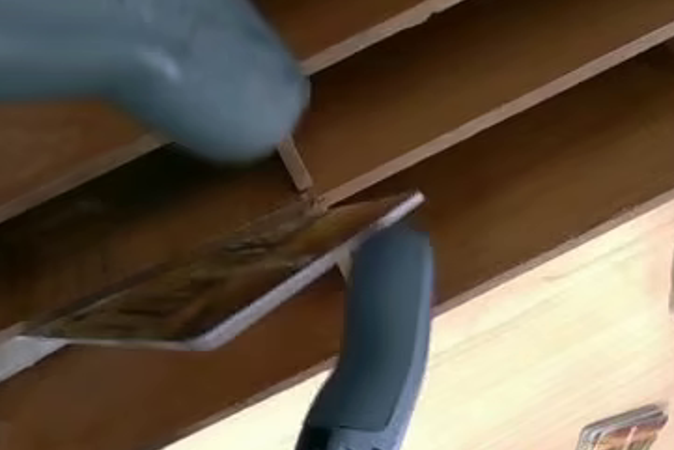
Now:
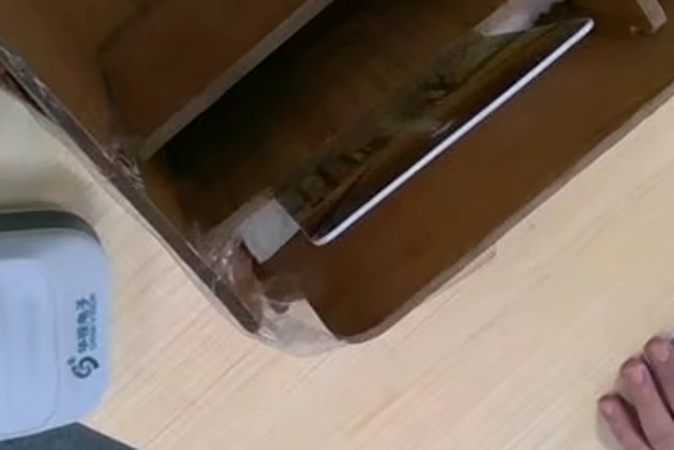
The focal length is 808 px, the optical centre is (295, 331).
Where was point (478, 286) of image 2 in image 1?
[296, 399]
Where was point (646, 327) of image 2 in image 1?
out of view
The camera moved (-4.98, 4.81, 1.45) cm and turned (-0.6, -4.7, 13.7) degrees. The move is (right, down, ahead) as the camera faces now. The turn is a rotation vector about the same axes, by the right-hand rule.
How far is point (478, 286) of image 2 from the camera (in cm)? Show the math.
Match in image 1: (296, 399)
Lens distortion: small
With the camera's turn undone = (296, 399) rotated by (0.6, 4.7, -13.7) degrees = (377, 381)
Parallax in x = 377 - 478 = -101 px
Pixels from centre = 377 - 295 = 82 px
Depth = (focal length × move right - pixels from centre × move ahead) / parallax = (808 × (-4.98) - 82 × 1.45) / (-101) = (-4023.84 - 118.9) / (-101) = -4142.74 / (-101) = 41.0 cm
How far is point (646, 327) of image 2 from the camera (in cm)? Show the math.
Match in image 1: out of view, so can't triangulate
Depth ≈ 49.9 cm
